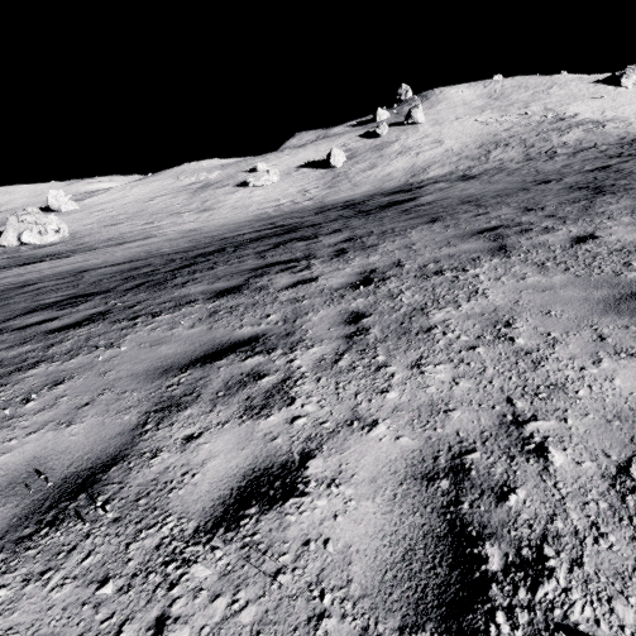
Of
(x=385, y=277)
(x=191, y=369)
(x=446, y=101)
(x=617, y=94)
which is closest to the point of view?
(x=191, y=369)

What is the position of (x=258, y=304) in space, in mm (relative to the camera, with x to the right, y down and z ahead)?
(-776, -184, 5309)

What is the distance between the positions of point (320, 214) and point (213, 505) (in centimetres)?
1993

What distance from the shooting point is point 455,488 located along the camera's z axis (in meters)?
2.01

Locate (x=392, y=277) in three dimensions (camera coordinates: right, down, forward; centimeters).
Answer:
(101, -55, 546)

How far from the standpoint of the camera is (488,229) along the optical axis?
7.52 m

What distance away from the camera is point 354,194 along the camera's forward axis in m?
35.9

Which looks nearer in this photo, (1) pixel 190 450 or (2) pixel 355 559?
(2) pixel 355 559

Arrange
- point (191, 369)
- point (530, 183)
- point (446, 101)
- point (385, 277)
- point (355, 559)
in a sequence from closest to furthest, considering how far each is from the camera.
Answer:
point (355, 559) → point (191, 369) → point (385, 277) → point (530, 183) → point (446, 101)

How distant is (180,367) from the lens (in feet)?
12.3

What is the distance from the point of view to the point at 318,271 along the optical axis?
6.60 m

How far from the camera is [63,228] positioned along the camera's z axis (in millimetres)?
34227

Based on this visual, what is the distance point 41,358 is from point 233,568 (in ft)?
12.8

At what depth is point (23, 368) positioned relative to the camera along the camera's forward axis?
4.33 meters

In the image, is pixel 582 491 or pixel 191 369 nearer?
pixel 582 491

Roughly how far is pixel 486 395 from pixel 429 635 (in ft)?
5.04

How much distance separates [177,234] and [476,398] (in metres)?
28.4

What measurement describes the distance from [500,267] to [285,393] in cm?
348

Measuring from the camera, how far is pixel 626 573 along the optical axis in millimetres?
1519

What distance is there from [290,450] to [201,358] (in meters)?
1.72

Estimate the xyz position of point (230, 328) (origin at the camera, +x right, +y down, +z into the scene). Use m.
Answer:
(-0.98, 0.11, 4.56)

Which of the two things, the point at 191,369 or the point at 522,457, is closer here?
the point at 522,457

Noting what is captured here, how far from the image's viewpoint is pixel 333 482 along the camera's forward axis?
2.17m
